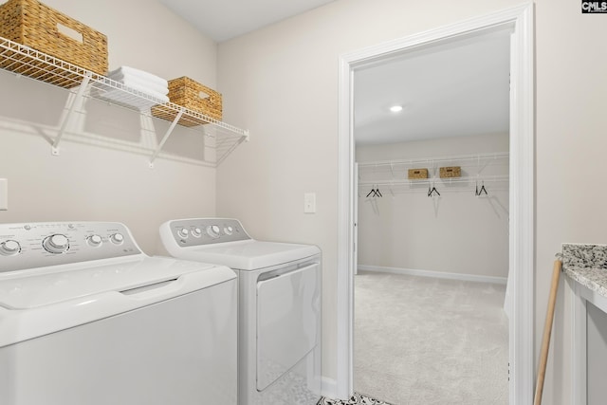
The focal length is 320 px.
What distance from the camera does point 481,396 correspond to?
189 cm

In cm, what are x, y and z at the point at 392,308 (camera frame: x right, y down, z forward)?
(99, 118, 352)

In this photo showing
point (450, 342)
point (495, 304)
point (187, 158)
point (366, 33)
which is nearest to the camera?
point (366, 33)

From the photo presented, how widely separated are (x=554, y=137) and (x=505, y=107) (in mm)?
2721

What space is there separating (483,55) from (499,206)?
117 inches

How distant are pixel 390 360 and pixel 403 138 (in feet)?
12.5

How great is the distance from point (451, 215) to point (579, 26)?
13.1ft

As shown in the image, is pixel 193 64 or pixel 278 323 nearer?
pixel 278 323

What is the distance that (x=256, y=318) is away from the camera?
4.44 feet

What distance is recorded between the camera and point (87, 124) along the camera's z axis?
1.60 metres

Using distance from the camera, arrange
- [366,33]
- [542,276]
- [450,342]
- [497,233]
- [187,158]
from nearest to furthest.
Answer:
[542,276] < [366,33] < [187,158] < [450,342] < [497,233]

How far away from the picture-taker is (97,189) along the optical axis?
1626mm

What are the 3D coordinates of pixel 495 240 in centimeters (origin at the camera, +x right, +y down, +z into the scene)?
(289, 57, 476)

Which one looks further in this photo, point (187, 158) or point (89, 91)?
point (187, 158)

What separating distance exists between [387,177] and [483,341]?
3357 millimetres

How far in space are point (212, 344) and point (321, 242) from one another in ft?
3.12

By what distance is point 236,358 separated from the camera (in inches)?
49.1

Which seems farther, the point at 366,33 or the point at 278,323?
the point at 366,33

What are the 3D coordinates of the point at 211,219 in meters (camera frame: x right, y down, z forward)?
(-0.57, 0.11, 1.98)

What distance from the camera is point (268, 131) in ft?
7.05

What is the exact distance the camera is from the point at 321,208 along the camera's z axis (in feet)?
6.35

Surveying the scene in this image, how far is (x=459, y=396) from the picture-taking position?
189 centimetres

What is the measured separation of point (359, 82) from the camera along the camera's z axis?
10.1ft
